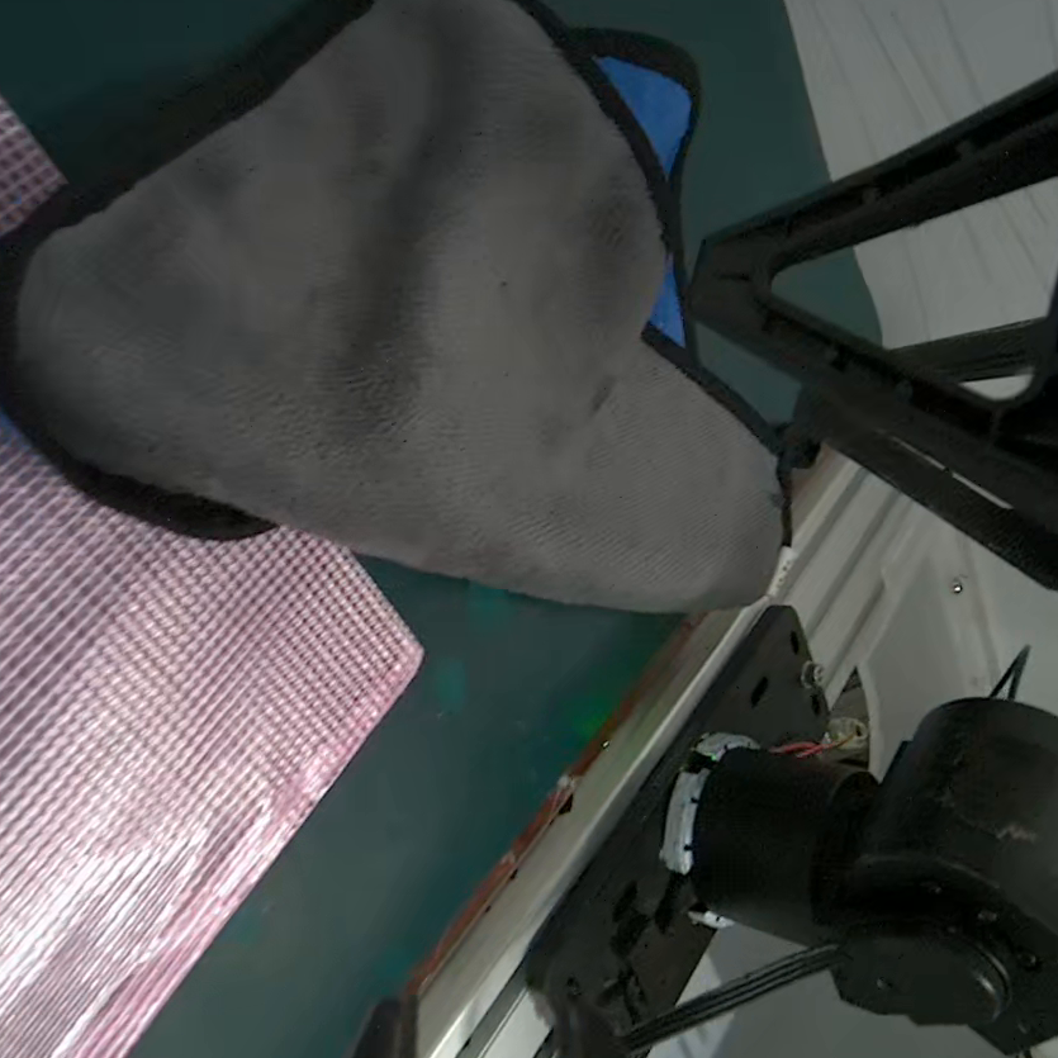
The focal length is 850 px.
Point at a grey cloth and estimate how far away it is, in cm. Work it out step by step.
Position in the image: (335, 332)
Endpoints: (357, 548), (522, 4)
Size in pixels = sqrt((522 - 357)^2 + (548 - 4)^2) = 568 px
Actual size: about 14.8 cm
Depth = focal length * actual size / size in pixels = 850 * 14.8 / 568 = 22.1 cm
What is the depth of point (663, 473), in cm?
30.5
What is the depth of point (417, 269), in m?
0.21
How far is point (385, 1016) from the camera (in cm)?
9.2
